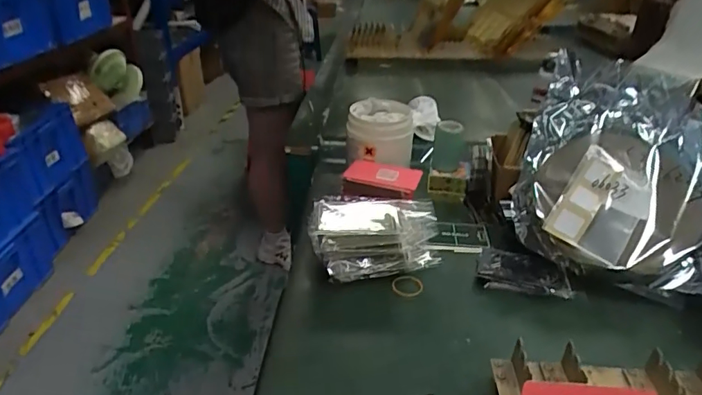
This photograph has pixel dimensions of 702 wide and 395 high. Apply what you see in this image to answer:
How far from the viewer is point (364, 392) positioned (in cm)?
40.1

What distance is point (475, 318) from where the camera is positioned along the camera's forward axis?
1.606 ft

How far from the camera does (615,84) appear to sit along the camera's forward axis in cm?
59.8

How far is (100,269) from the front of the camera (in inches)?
68.70

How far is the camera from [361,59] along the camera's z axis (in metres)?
1.16

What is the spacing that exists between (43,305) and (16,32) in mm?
843

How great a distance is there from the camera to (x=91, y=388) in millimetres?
1306

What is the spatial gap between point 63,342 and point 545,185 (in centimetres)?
145.0

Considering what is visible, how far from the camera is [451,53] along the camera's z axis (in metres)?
1.25

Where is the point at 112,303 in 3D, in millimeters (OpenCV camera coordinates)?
(-776, 344, 1591)

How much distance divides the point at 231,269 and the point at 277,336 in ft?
4.39

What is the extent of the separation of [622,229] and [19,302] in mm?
1670

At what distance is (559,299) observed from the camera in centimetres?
50.6

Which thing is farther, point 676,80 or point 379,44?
point 379,44

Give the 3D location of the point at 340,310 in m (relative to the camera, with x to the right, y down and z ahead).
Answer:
(-0.010, 0.116, 0.500)

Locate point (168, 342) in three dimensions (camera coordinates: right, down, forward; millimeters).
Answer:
(-535, 426, 1431)

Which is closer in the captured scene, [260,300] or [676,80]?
[676,80]

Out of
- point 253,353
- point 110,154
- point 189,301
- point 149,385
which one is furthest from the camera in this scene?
point 110,154

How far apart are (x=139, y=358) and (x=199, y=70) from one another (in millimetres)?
1724

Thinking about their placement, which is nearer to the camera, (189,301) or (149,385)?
(149,385)

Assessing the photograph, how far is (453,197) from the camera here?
27.82 inches

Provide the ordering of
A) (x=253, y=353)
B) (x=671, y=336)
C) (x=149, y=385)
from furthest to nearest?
(x=253, y=353), (x=149, y=385), (x=671, y=336)

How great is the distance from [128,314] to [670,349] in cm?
149.5
